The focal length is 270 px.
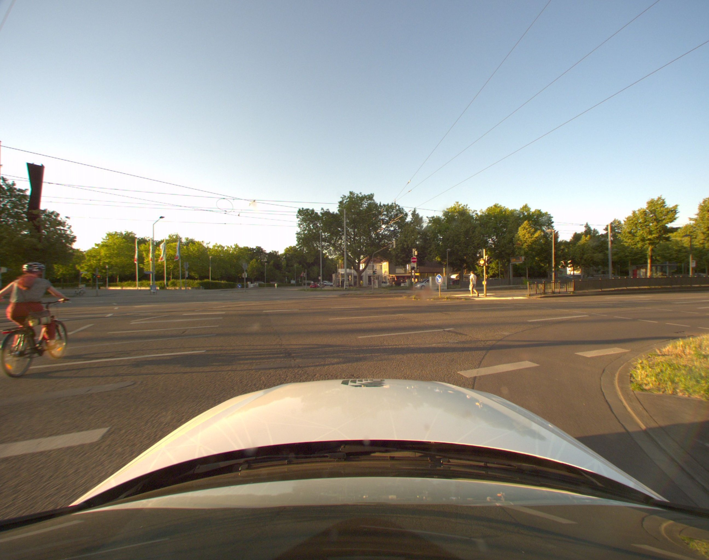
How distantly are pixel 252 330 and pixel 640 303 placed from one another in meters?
17.0

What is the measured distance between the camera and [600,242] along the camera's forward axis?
50.6 meters

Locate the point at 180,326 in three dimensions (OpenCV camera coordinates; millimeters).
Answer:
(-4959, 1323, 7369)

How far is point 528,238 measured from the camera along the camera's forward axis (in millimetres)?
33041

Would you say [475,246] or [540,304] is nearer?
[540,304]

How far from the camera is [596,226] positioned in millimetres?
52996

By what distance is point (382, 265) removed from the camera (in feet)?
254

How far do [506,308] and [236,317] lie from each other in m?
10.3

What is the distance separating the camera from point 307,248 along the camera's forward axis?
46279 millimetres

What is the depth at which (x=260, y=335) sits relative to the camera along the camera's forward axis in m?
6.28

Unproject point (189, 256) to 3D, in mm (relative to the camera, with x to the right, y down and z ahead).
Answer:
(-42921, -5598, 67155)

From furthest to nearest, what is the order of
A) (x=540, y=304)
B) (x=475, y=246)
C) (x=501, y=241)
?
(x=501, y=241) > (x=475, y=246) > (x=540, y=304)

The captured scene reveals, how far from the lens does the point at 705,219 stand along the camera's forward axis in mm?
25110

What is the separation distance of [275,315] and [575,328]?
8892 millimetres

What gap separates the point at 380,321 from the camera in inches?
322

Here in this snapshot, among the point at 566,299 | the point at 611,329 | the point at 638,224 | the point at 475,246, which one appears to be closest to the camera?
the point at 611,329

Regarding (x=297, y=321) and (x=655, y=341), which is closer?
(x=655, y=341)

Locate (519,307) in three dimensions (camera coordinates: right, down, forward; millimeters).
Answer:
(6606, 1181, 10970)

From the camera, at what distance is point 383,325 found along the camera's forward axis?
295 inches

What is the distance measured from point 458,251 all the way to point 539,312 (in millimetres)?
35019

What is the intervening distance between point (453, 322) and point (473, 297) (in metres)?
9.14

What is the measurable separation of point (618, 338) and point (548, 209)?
5849 centimetres

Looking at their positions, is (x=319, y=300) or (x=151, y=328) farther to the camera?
(x=319, y=300)
